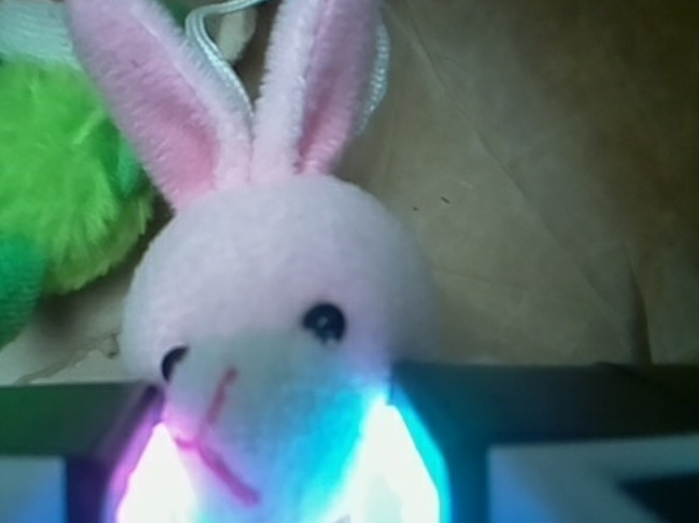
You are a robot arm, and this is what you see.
How far from the camera would you say the spot at pixel (48, 20) is?
Answer: Approx. 91 mm
How far does the spot at pixel (98, 208) lie from the point of view of this shot?
Answer: Approx. 93 mm
What's the z-distance of the spot at pixel (547, 208) from the camera?
Answer: Approx. 142 mm
please estimate depth for the spot at pixel (554, 318)
Answer: Approx. 140 mm
Need to know the nearer one: the spot at pixel (497, 311) or the spot at pixel (2, 158).
Answer: The spot at pixel (2, 158)
Report the depth value at the spot at pixel (419, 146).
Answer: Approx. 137 mm
In the actual world, the spot at pixel (2, 158) is how far from the spot at pixel (419, 146)?
Answer: Approx. 89 mm
